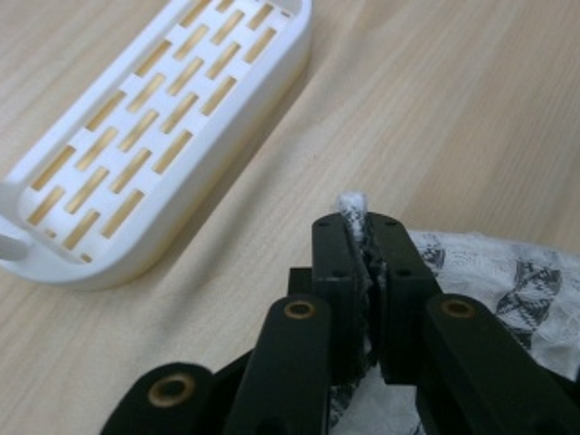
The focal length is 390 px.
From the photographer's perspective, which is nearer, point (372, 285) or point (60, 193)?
point (372, 285)

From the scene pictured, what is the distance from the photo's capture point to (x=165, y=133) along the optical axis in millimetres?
163

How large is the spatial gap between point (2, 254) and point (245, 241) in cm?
7.9

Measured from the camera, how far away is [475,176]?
165 mm

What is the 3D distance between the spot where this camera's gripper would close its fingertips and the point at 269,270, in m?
0.056

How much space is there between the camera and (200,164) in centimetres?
15.3

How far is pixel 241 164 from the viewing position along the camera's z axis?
0.171 m

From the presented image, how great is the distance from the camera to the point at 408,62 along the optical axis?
18.1cm

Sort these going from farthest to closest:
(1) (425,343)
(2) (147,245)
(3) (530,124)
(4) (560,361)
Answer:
1. (3) (530,124)
2. (2) (147,245)
3. (4) (560,361)
4. (1) (425,343)

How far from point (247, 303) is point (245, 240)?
0.083 ft

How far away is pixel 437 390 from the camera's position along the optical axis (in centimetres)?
6.4

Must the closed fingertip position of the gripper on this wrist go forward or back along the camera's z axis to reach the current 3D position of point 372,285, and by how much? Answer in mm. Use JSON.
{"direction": "back", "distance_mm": 28}

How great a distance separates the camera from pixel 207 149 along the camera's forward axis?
0.153 metres

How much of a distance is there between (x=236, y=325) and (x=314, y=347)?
0.099m

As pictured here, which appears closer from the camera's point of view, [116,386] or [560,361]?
[560,361]

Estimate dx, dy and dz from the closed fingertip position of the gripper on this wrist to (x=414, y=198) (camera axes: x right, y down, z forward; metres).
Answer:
(0.033, -0.014, 0.052)

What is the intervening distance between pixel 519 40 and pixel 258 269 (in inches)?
6.54

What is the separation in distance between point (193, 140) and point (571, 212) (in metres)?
0.160

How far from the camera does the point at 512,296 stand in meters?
0.092

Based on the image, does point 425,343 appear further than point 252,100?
No

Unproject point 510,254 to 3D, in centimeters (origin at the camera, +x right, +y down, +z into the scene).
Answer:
(5.6, 0.9, 9.6)

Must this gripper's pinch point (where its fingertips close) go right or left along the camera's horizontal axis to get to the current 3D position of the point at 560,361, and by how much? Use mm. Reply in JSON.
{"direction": "right", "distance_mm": 46}

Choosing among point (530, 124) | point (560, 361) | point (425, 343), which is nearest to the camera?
point (425, 343)

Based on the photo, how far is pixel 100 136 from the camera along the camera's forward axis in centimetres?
16.4

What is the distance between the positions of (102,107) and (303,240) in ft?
0.328

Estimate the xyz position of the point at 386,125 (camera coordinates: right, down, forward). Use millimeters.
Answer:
(44, -41, 173)

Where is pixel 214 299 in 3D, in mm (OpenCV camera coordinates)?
(-29, 32, 156)
